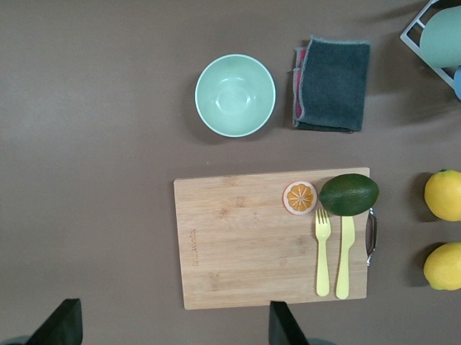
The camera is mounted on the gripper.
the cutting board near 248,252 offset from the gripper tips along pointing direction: 15.1 in
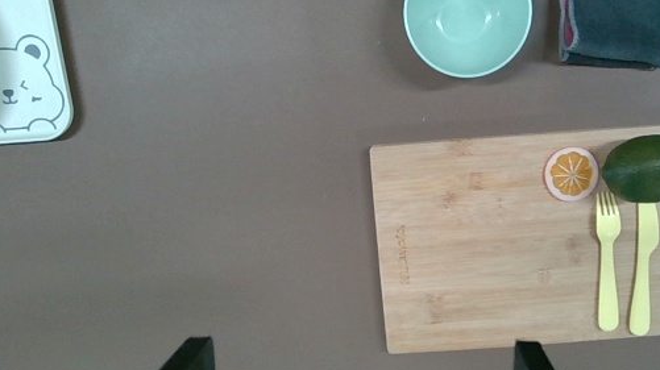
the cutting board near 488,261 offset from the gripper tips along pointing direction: 15.1 in
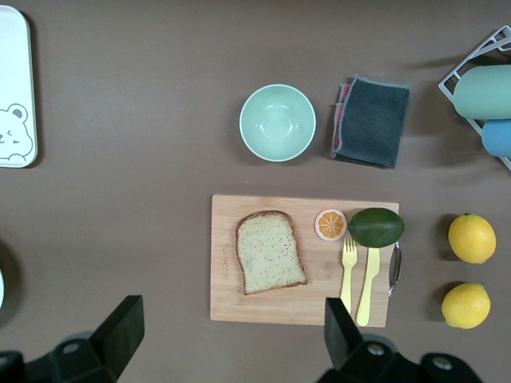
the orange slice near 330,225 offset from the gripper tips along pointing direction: 14.7 in
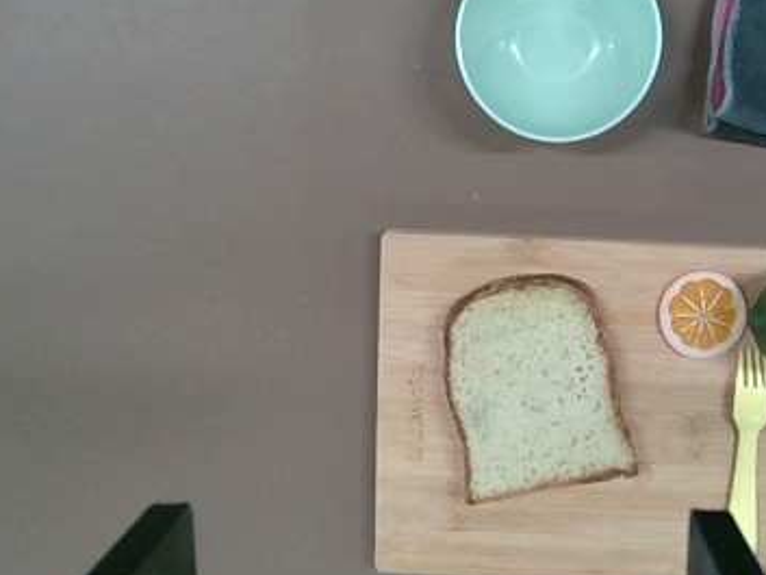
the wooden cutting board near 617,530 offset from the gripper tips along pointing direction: 15.1 in
